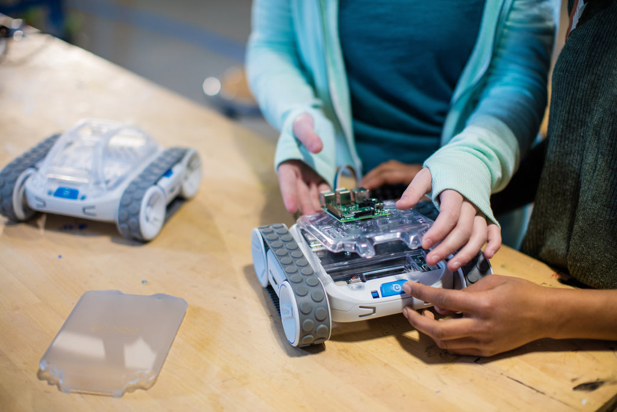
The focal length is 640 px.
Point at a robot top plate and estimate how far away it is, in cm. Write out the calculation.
Pixel: (367, 230)
Opposite edges: (302, 228), (432, 224)
Apparent span = sqrt((432 - 302)^2 + (228 - 224)^2) = 130 px
Actual span ≈ 12.0 cm
Depth = focal length * actual span / apparent span = 640 * 12.0 / 130 = 59.1 cm
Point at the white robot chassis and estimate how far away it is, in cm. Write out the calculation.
Pixel: (349, 263)
Opposite edges: (258, 277), (481, 253)
Apparent span = sqrt((481 - 258)^2 + (277 - 253)^2) = 224 px
Actual span ≈ 20.2 cm
Depth = focal length * actual span / apparent span = 640 * 20.2 / 224 = 57.7 cm
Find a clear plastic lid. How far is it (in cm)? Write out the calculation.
Pixel: (112, 342)
Opposite edges: (40, 378), (187, 305)
Apparent span = sqrt((187 - 40)^2 + (378 - 305)^2) = 164 px
Actual span ≈ 14.1 cm
Depth = focal length * actual span / apparent span = 640 * 14.1 / 164 = 55.0 cm
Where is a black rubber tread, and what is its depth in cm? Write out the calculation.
Pixel: (300, 284)
Opposite edges: (275, 225), (325, 341)
Apparent span = sqrt((325 - 275)^2 + (341 - 225)^2) = 126 px
Actual span ≈ 10.7 cm
Depth = focal length * actual span / apparent span = 640 * 10.7 / 126 = 54.3 cm
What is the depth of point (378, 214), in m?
0.618
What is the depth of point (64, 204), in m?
0.686
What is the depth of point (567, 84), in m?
0.626
